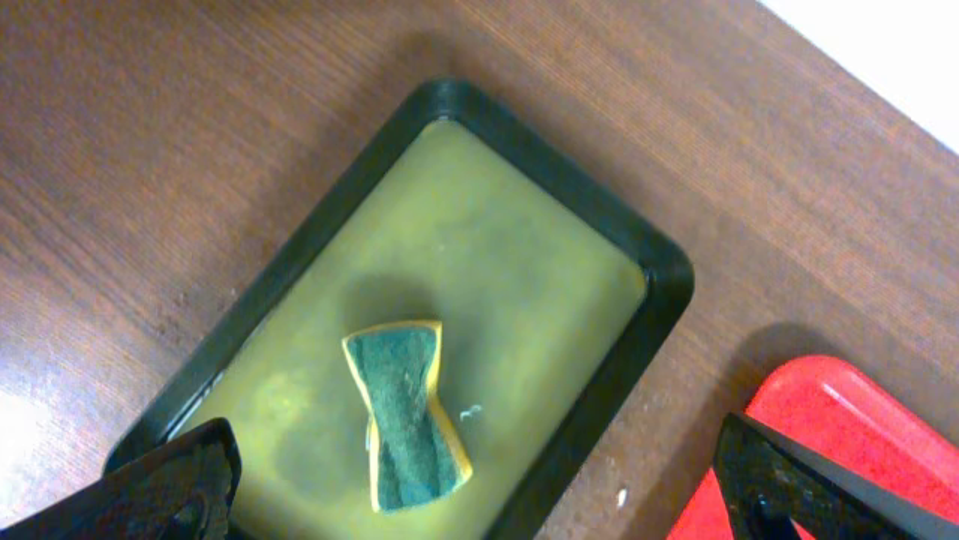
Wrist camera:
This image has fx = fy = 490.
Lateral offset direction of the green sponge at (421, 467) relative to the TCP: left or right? left
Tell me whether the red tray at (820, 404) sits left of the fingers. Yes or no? No
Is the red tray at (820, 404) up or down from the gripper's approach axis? down
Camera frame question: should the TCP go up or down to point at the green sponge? down
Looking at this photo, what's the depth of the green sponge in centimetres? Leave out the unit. 24.9
